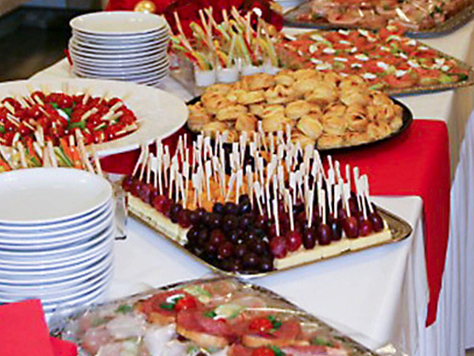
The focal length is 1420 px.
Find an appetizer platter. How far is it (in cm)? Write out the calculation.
Pixel: (258, 204)
Opposite edges: (123, 185), (409, 227)
Size in pixels = sqrt((409 - 123)^2 + (227 - 185)^2) = 289 px
Actual size ≈ 46.9 cm
Depth = focal length * actual size / size in pixels = 1420 * 46.9 / 289 = 230.4 cm
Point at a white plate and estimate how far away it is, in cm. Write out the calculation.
Pixel: (117, 22)
Opposite edges: (69, 22), (166, 22)
Size in pixels = 166 - 69 = 97 px
Actual size ≈ 21.1 cm
Depth = focal length * actual size / size in pixels = 1420 * 21.1 / 97 = 308.9 cm
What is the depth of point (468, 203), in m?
3.380
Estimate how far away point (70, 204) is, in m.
2.101
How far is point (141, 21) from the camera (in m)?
3.116
